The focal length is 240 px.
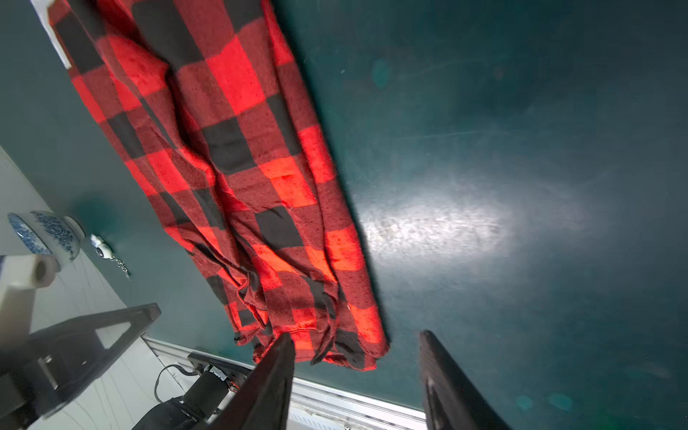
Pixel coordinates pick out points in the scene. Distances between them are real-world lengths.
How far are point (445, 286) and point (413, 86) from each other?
0.14 m

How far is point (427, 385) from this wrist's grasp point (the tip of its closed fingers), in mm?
31

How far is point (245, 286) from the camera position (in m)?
0.26

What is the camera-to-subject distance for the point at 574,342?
6.85 inches

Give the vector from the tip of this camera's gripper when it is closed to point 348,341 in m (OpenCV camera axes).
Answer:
(0.000, 0.088, 0.176)

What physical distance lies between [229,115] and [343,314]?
0.20 metres

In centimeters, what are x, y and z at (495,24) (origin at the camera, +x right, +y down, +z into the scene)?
(7.3, -8.7, 12.1)

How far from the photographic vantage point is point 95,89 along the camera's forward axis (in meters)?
0.22

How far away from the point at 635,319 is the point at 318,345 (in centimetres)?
24.9

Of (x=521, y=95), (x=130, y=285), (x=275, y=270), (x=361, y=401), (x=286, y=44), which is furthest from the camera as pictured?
(x=130, y=285)

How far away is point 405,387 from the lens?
28.0cm

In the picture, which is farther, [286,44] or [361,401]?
[361,401]

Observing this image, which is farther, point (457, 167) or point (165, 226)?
point (165, 226)

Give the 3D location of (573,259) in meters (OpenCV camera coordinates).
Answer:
(0.141, 0.030, 0.151)

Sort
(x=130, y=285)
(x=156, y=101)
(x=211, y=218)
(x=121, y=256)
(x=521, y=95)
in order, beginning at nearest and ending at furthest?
(x=521, y=95) → (x=156, y=101) → (x=211, y=218) → (x=121, y=256) → (x=130, y=285)

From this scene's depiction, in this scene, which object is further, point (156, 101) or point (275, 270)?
point (275, 270)

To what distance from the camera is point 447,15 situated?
12.7 centimetres

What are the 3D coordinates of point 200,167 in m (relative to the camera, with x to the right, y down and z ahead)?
(-0.128, -0.034, 0.208)

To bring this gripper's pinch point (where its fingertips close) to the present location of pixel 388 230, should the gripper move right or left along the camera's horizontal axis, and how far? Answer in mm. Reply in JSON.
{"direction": "right", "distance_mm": 33}

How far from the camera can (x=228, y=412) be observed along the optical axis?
0.06 metres

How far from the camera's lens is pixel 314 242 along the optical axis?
0.701ft

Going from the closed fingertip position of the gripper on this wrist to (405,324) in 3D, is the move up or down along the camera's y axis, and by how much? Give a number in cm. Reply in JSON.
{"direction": "down", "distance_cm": 5.6}

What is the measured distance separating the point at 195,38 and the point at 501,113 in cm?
20.0

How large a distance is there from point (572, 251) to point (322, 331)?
0.21 metres

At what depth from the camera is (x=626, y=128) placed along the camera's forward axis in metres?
0.12

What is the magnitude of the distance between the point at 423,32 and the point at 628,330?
0.715 feet

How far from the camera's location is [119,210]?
0.39 meters
